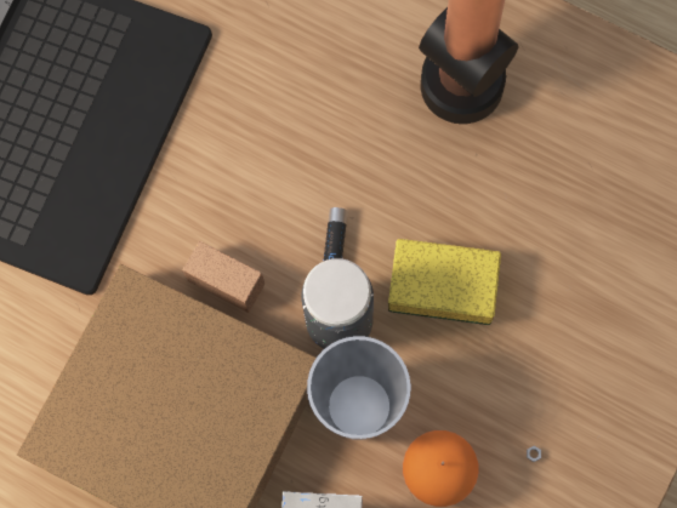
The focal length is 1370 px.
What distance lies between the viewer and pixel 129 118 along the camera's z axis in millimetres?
1381

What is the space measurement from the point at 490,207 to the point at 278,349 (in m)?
0.263

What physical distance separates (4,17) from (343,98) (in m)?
0.363

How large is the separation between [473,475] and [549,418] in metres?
0.107

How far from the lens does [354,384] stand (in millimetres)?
1312

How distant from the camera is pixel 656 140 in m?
1.377

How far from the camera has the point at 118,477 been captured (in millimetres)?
1238

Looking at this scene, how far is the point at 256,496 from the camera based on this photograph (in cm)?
125.5

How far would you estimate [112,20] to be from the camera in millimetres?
1411

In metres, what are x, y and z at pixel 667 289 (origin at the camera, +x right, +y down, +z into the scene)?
(0.317, 0.034, 1.336)

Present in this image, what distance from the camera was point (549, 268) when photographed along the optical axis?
1344mm

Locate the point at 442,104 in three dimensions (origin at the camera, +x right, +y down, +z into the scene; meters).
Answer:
(0.102, -0.147, 1.356)

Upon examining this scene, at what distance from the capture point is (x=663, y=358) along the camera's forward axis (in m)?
1.318
